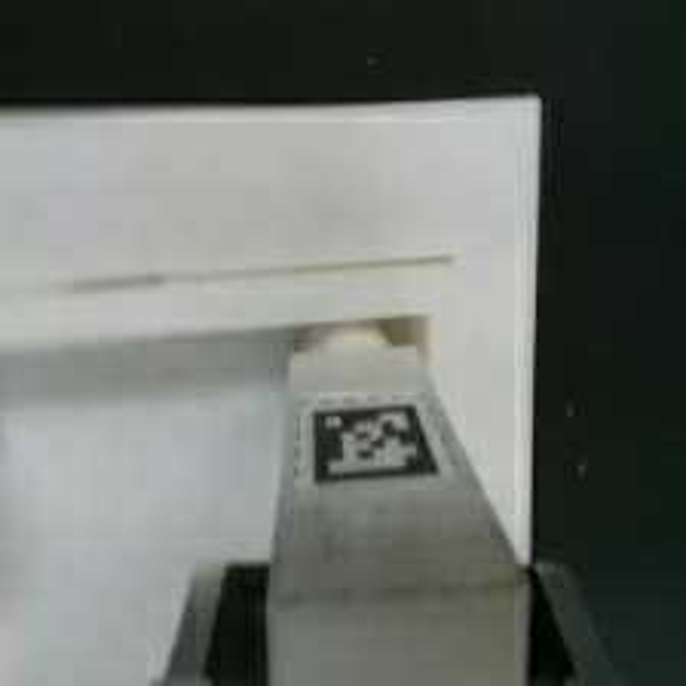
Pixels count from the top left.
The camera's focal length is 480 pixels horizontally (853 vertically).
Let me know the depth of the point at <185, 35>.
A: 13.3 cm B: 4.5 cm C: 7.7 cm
A

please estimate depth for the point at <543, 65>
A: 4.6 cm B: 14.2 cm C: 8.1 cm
B

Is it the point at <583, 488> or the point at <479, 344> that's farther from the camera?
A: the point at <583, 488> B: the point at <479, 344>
A

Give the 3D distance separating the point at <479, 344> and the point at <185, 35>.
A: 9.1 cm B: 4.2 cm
A

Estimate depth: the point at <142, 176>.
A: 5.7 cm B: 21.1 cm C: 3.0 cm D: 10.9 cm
D

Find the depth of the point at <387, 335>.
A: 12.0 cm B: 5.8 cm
A

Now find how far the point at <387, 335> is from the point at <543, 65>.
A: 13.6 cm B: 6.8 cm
B

